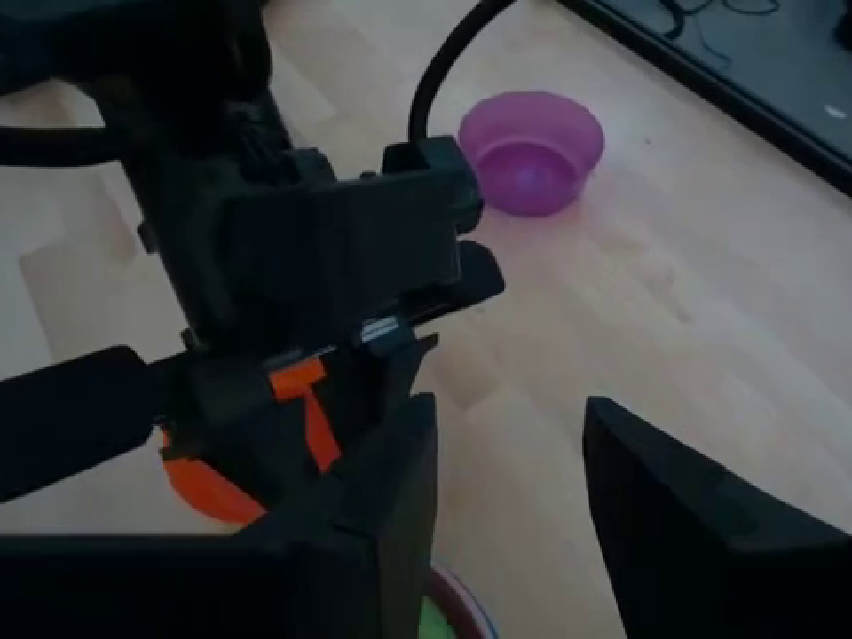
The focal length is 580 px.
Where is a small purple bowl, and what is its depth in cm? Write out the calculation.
Pixel: (531, 135)
Opposite edges: (511, 92), (563, 209)
Apparent size = √((563 − 511)² + (209 − 92)²) = 128 px
Physical size ≈ 11.6 cm
Depth = focal length × physical size / apparent size = 580 × 11.6 / 128 = 52.6 cm
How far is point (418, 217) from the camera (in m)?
0.162
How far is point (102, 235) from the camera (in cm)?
47.7
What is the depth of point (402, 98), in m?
0.570
